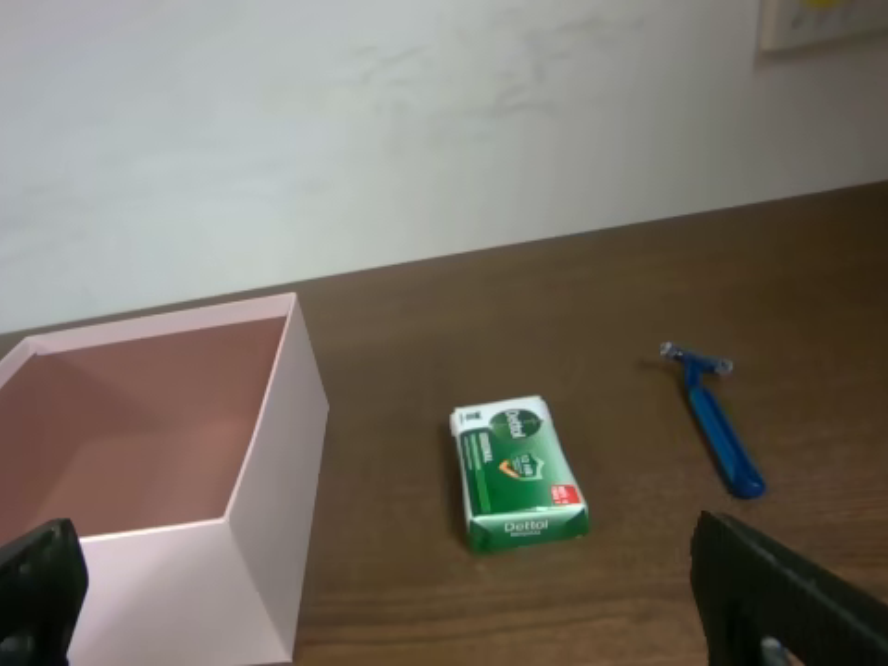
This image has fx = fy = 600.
Input: If I put my fingers on the right side of the green Dettol soap bar at 522,496, from the camera's view, are they between the green Dettol soap bar at 522,496 and the blue razor at 740,474?
Output: yes
Input: If this photo were flipped vertically, top to bottom, would the green Dettol soap bar at 522,496 be on the right or left side of the blue razor at 740,474?
Output: left
